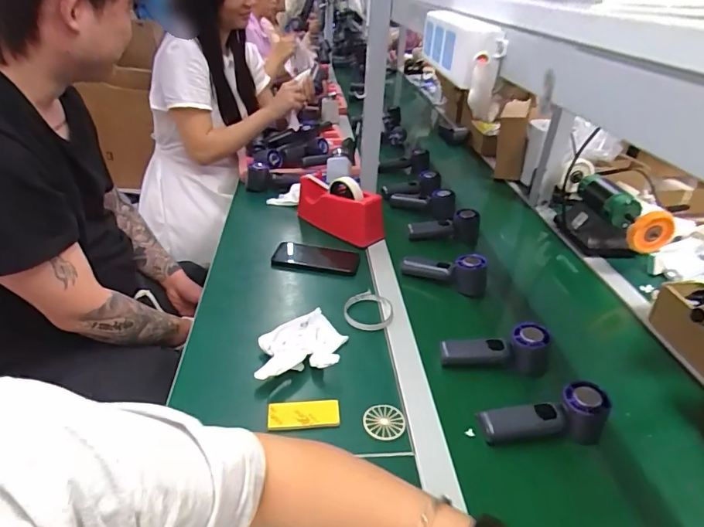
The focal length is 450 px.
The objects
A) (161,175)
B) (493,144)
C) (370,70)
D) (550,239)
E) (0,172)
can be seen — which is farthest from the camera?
(493,144)

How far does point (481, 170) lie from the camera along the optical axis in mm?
1293

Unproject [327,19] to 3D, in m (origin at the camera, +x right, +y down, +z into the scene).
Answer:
(-0.139, -1.391, 2.583)

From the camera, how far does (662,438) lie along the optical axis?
0.59m

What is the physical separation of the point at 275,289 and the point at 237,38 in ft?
2.75

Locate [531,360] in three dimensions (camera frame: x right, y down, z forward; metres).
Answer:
(0.250, 0.135, 0.631)

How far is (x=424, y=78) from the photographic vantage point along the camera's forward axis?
6.880 ft

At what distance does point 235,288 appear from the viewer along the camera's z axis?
77.7 cm

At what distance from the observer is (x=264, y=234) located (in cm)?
93.2

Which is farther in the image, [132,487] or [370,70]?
[370,70]

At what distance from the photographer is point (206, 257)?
117.3cm

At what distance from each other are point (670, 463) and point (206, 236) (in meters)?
1.03

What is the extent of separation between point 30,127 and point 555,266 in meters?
1.00

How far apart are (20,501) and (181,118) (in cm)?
102.8

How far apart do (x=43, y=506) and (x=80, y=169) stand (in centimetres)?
69.0

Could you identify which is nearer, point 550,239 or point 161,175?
point 550,239

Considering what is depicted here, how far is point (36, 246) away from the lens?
617mm

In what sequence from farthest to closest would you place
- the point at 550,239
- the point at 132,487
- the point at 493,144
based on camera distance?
the point at 493,144 > the point at 550,239 > the point at 132,487

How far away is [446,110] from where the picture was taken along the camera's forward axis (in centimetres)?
178.7

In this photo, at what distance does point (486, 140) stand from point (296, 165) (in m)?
0.60

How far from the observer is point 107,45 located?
0.77 m

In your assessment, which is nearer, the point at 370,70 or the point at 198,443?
the point at 198,443

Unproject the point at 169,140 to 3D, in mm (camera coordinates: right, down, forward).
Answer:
(-457, -309, 1137)
